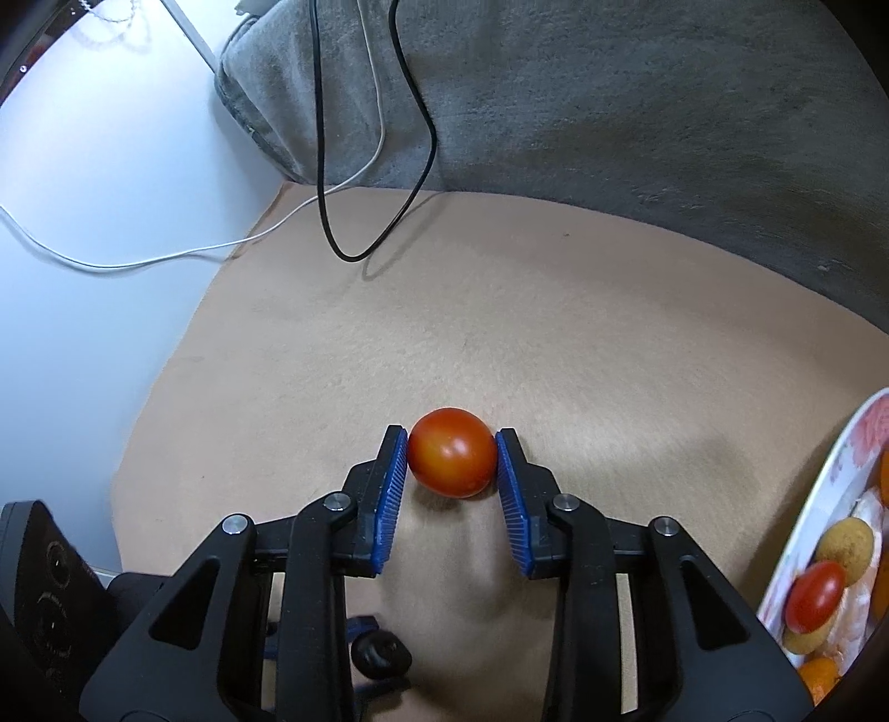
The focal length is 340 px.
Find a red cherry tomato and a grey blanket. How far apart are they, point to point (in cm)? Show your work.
Red cherry tomato: pixel (452, 450), depth ≈ 10.6 cm
Grey blanket: pixel (631, 129), depth ≈ 11.2 cm
Difference across the image ≈ 15.4 cm
Depth difference = 11.2 - 10.6 = 0.6 cm
Distance = sqrt(difference across the image^2 + depth difference^2) = sqrt(15.4^2 + 0.6^2) = 15.4 cm
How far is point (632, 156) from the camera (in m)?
0.125
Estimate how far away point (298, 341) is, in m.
0.204
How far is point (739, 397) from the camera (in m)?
0.100
